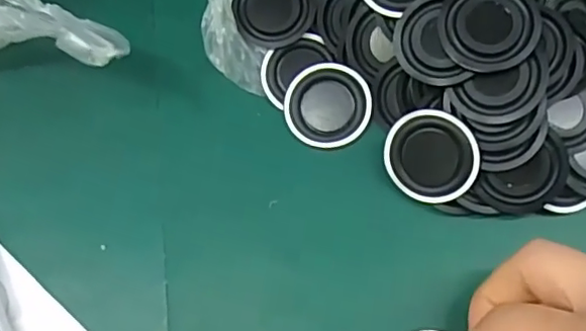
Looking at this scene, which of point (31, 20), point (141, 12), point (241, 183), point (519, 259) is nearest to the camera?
point (519, 259)

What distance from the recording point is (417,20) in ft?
0.812

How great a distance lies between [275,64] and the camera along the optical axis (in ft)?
0.923

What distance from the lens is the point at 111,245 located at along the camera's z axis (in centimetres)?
26.4

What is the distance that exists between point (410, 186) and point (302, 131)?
0.055 metres

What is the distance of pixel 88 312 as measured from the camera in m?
0.256

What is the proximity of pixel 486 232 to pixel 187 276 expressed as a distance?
128 mm

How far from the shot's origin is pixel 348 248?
260 mm

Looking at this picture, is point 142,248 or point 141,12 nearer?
point 142,248

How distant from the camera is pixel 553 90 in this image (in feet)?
0.789

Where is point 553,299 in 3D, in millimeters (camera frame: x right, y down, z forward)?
(85, 44, 196)

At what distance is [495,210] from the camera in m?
0.252

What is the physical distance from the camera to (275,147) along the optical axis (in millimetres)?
273

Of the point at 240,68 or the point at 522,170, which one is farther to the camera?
the point at 240,68

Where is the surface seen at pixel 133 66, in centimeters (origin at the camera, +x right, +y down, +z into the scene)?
(-7.5, -4.7, 28.9)

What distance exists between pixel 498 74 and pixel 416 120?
0.122 ft

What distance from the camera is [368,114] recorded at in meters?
0.272

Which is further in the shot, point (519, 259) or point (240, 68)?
point (240, 68)

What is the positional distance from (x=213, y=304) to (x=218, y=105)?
0.090m

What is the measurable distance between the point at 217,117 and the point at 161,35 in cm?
5.3

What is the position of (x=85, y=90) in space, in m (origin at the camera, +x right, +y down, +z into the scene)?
(-0.097, -0.035, 0.285)

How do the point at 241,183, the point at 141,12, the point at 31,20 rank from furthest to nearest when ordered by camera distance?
1. the point at 141,12
2. the point at 241,183
3. the point at 31,20

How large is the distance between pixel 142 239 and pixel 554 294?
16.5 centimetres
